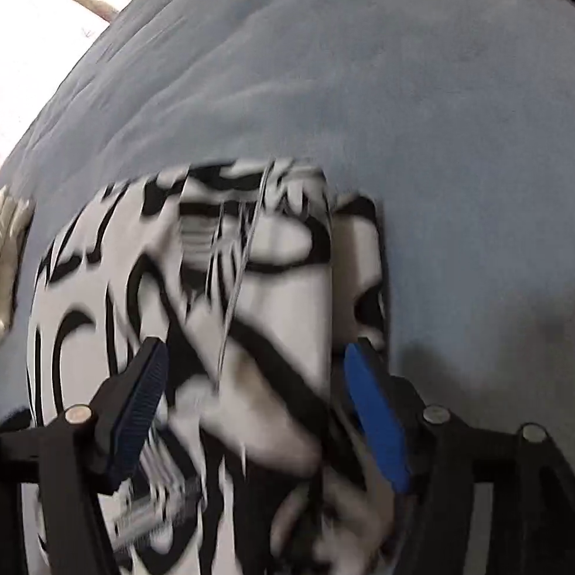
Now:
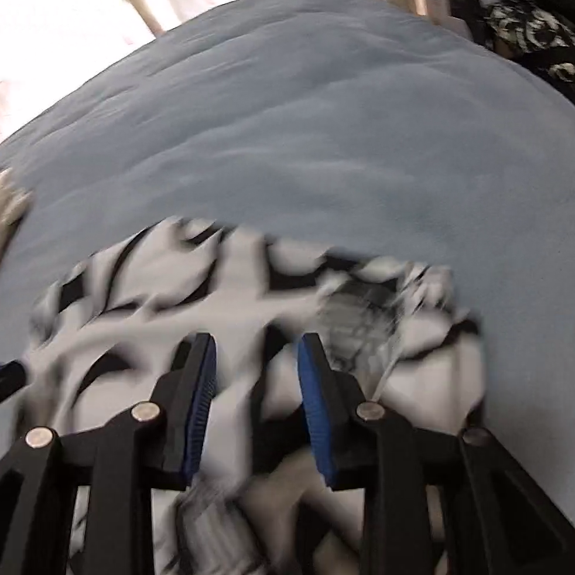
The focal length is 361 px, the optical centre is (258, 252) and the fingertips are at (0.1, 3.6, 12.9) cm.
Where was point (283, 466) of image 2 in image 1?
[178, 398]
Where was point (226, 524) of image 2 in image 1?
[161, 448]
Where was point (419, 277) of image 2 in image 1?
[282, 172]
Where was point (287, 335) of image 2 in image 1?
[154, 261]
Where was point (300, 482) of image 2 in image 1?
[195, 411]
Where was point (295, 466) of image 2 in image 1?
[186, 397]
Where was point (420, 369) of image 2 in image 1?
[280, 279]
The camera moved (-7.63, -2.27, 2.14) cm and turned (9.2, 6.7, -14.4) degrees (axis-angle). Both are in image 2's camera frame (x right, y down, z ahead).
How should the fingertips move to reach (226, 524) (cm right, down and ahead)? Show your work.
Same point in image 1: (161, 448)
Lens distortion: too large to triangulate
Depth: about 12.0 cm
Right of the camera: about -1.3 cm
Down from the camera: about 11.5 cm
From the fingertips = (right, down, depth) - fingertips = (-1.3, 11.5, 12.0) - (0.1, 3.6, 12.9) = (-1.4, 7.9, -0.9) cm
Between the fingers? no
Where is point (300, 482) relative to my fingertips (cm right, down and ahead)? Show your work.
Same point in image 1: (195, 411)
Lens distortion: large, but it mostly cancels out here
Corrected for the turn = (195, 411) rotated by (-9.2, -6.7, 14.4) degrees = (92, 463)
Shift in x = 92 - 300 = -208 px
Pixels from centre = 92 - 258 = -166 px
Depth = (focal length * move right - pixels from centre * move ahead) / shift = (361 * (-7.63) - (-166) * 2.14) / (-208) = (-2754.43 - (-355.24)) / (-208) = -2399.19 / (-208) = 11.5 cm
Right of the camera: about 1.6 cm
Down from the camera: about 8.7 cm
From the fingertips = (right, down, depth) - fingertips = (1.6, 8.7, 11.5) - (0.1, 3.6, 12.9) = (1.5, 5.1, -1.4) cm
Between the fingers? no
